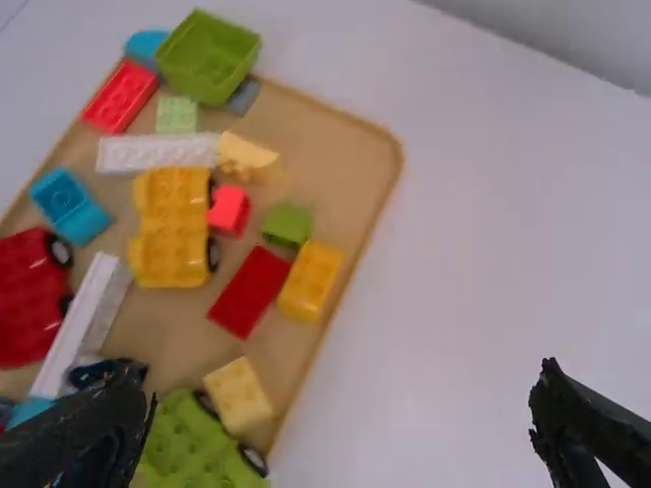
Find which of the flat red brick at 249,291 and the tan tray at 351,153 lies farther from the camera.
tan tray
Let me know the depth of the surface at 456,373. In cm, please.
30.2
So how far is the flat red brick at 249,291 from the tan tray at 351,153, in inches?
5.7
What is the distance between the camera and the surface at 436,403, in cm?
29.6
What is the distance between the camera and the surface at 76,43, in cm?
36.6
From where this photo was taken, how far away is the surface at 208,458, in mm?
253
